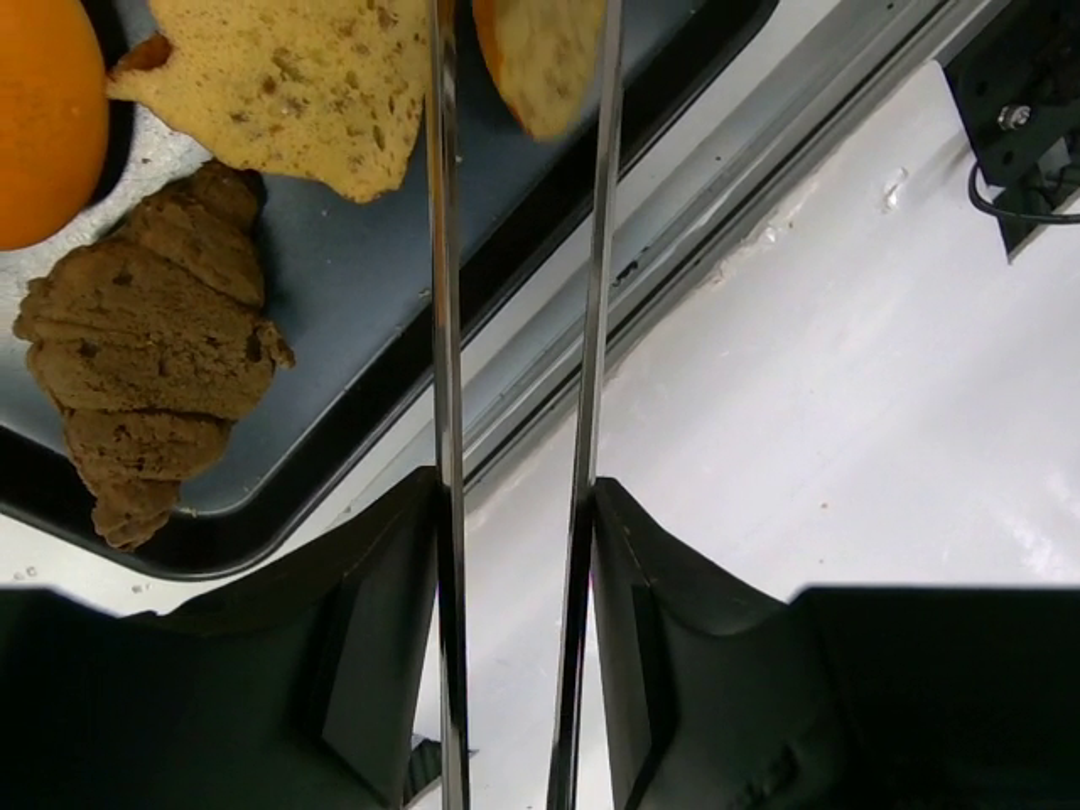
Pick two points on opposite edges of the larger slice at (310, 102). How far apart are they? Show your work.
Real span ≈ 8.2 cm
Endpoints: (135, 102), (422, 102)
Span in the image = 422 - 135 = 287 px
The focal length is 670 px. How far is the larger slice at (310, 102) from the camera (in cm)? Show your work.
Distance from the camera = focal length * real span / span in the image = 670 * 8.2 / 287 = 19.1 cm
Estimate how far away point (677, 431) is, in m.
0.327
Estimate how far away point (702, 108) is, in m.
0.259
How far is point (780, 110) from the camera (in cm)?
28.1
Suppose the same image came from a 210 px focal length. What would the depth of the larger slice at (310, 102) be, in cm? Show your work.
Distance from the camera = focal length * real span / span in the image = 210 * 8.2 / 287 = 6.0 cm
